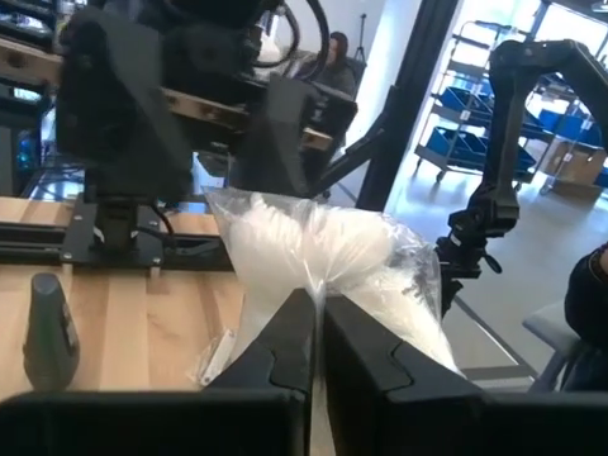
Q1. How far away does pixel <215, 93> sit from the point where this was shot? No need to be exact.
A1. 8 inches

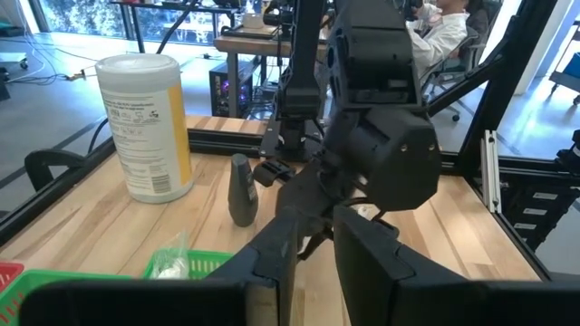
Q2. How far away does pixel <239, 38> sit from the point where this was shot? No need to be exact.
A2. 69 inches

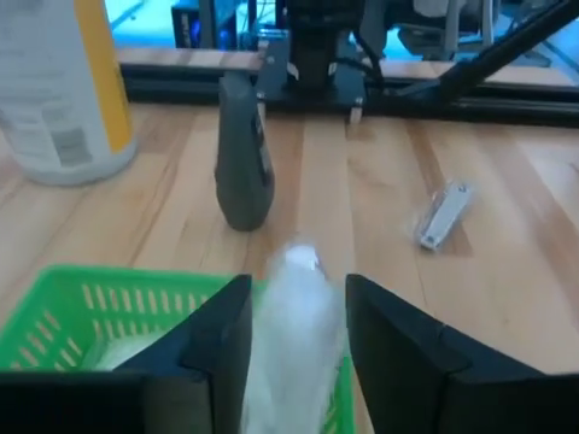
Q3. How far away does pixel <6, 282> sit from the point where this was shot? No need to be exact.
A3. 10 inches

